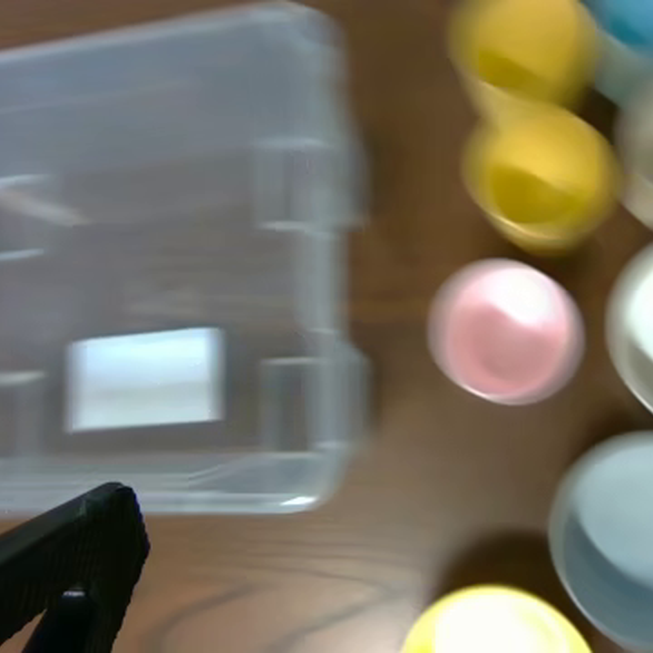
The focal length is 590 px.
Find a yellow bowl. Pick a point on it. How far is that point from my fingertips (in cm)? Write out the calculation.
Where the fingertips would meet: at (414, 540), depth ~ 9.5 cm
Yellow bowl: at (490, 617), depth ~ 38.3 cm
Ahead = object depth - fingertip depth = 38.3 - 9.5 = 28.8 cm
Right of the fingertips ~ 4.9 cm
Down from the fingertips ~ 15.7 cm
Total distance = sqrt(ahead**2 + right**2 + down**2) = sqrt(28.8**2 + 4.9**2 + 15.7**2) = 33.2 cm
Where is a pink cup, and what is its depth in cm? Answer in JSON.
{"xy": [503, 316], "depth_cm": 40.7}
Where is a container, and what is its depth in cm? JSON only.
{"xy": [113, 220], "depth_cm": 47.7}
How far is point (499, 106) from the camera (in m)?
0.35
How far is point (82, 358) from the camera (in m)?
0.47
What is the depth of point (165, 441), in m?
0.45
